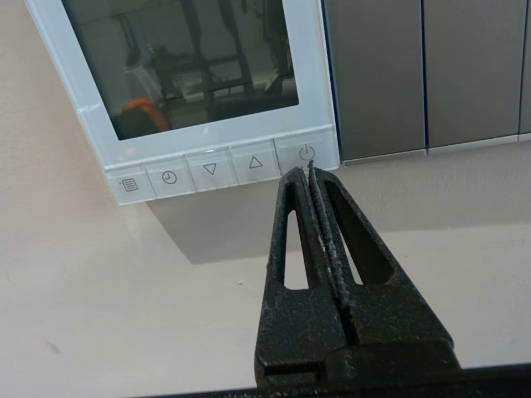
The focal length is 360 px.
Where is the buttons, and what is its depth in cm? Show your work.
Location: (223, 168)
Endpoints: (191, 173), (232, 166)
Span in pixels = sqrt((232 - 191)^2 + (173 - 166)^2) = 42 px
Actual span ≈ 1.5 cm
Distance from the camera = focal length * actual span / span in pixels = 360 * 1.5 / 42 = 12.9 cm
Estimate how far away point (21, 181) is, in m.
0.15
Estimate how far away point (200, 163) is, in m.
0.12
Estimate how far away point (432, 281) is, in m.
0.16
